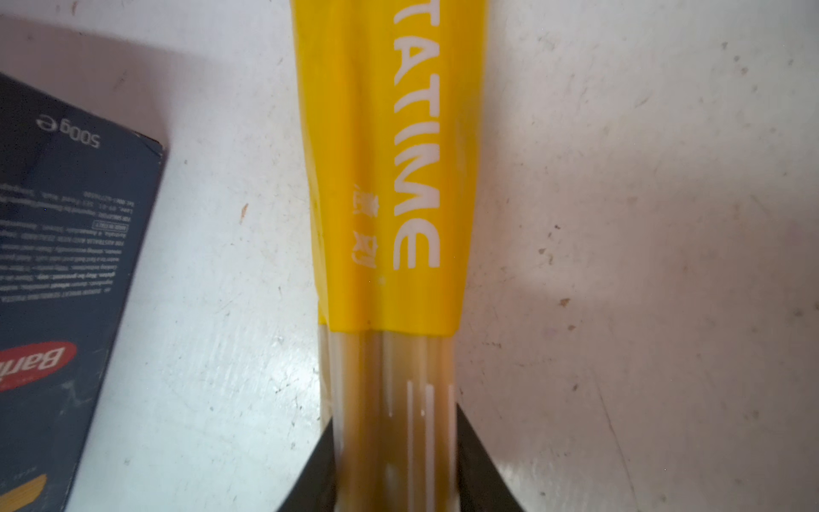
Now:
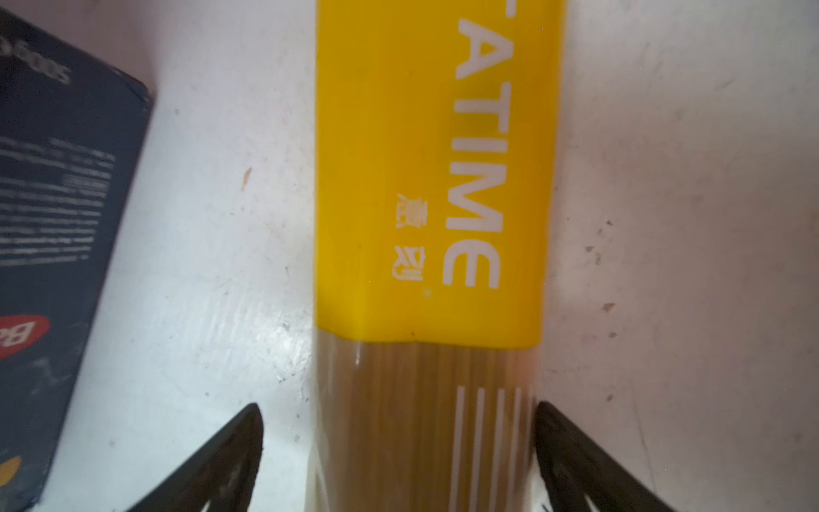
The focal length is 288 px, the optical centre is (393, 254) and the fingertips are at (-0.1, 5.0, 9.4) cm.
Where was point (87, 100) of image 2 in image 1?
[113, 159]
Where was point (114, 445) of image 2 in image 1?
[128, 463]
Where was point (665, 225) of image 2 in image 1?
[606, 225]
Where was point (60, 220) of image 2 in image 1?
[89, 258]
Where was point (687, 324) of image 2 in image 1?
[637, 312]
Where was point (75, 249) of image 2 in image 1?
[100, 283]
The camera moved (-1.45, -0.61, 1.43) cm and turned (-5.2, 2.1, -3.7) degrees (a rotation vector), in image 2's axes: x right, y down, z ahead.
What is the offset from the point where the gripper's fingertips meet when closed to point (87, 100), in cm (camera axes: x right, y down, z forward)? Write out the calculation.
Match in image 1: (113, 159)
Lens distortion: small
With the camera's turn undone = (113, 159) rotated by (5.2, -2.1, 3.7) degrees = (88, 105)
Disparity in y = 105 − 100 = 5 px, too small to triangulate
Depth by eye ≈ 10.3 cm
Right of the camera ≈ -11.0 cm
Down from the camera ≈ -5.2 cm
Offset = (right, down, depth) − fingertips = (-11.0, -5.2, 10.3) − (-0.1, 5.0, 9.4) = (-10.9, -10.2, 0.9) cm
Between the fingers? no
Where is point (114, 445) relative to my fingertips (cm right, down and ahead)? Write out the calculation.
Match in image 1: (128, 463)
Lens distortion: small
With the camera's turn undone = (128, 463) rotated by (5.2, -2.1, 3.7) degrees = (112, 415)
Disparity in y = 415 − 445 = -30 px
Pixels from centre = 415 − 254 = 161 px
Depth = (focal length × move down − pixels from centre × move ahead) ÷ disparity = (288 × (-0.61) − 161 × 1.43) ÷ (-30) = (-175.68 − 230.23) ÷ (-30) = -405.91 ÷ (-30) = 13.5 cm
Right of the camera ≈ -13.2 cm
Down from the camera ≈ 8.5 cm
Offset = (right, down, depth) − fingertips = (-13.2, 8.5, 13.5) − (-0.1, 5.0, 9.4) = (-13.1, 3.5, 4.1) cm
Between the fingers? no
